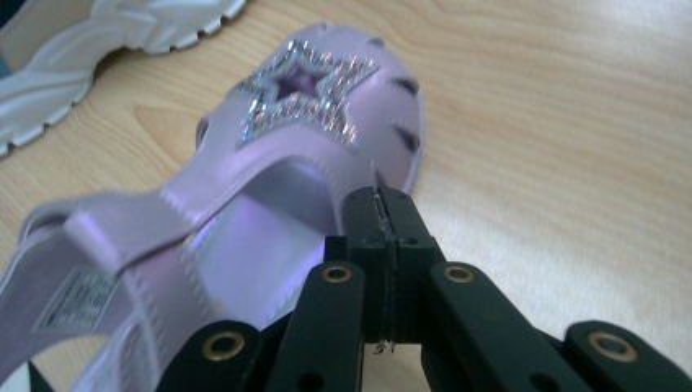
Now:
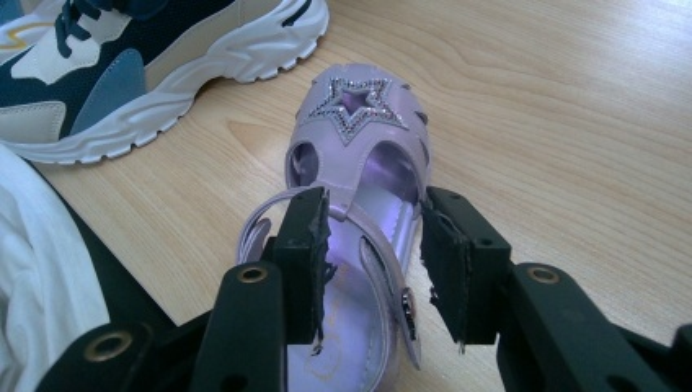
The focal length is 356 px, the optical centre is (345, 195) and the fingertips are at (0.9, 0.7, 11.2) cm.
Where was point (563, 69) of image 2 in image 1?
[570, 12]
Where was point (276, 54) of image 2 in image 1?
[191, 13]
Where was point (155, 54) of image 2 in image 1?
[7, 18]
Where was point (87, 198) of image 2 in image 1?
out of view
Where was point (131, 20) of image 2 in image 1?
out of view
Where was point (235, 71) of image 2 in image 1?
[140, 38]
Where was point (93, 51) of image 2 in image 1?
out of view
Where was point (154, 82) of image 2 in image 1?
[20, 58]
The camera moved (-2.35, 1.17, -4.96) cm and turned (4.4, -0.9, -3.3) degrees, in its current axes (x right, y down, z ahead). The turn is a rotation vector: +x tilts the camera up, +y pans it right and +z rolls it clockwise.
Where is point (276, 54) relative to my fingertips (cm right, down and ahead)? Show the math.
Match in image 1: (191, 13)
Lens distortion: small
Without the rotation = (191, 13) rotated by (-4.4, 0.9, 3.3) degrees = (212, 39)
Disparity in x = 212 - 276 = -64 px
Pixels from centre = 212 - 345 = -133 px
Depth = (focal length * move right - pixels from centre * move ahead) / disparity = (356 * (-2.35) - (-133) * (-4.96)) / (-64) = (-836.6 - 659.68) / (-64) = -1496.28 / (-64) = 23.4 cm
Right of the camera = (x - centre x) * depth / focal length = (276 - 345) * 23.4 / 356 = -4.5 cm
Down from the camera = (y - centre y) * depth / focal length = (54 - 195) * 23.4 / 356 = -9.3 cm
Offset = (right, down, depth) - fingertips = (-4.5, -9.3, 23.4) - (0.9, 0.7, 11.2) = (-5.4, -10.0, 12.2) cm
Between the fingers? no
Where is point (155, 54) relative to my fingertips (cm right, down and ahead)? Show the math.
Match in image 1: (7, 18)
Lens distortion: small
Without the rotation = (7, 18) rotated by (-4.4, 0.9, 3.3) degrees = (39, 35)
Disparity in x = 39 - 155 = -116 px
Pixels from centre = 39 - 345 = -306 px
Depth = (focal length * move right - pixels from centre * move ahead) / disparity = (356 * (-2.35) - (-306) * (-4.96)) / (-116) = (-836.6 - 1517.76) / (-116) = -2354.36 / (-116) = 20.3 cm
Right of the camera = (x - centre x) * depth / focal length = (155 - 345) * 20.3 / 356 = -10.8 cm
Down from the camera = (y - centre y) * depth / focal length = (54 - 195) * 20.3 / 356 = -8.0 cm
Offset = (right, down, depth) - fingertips = (-10.8, -8.0, 20.3) - (0.9, 0.7, 11.2) = (-11.7, -8.7, 9.1) cm
Between the fingers? no
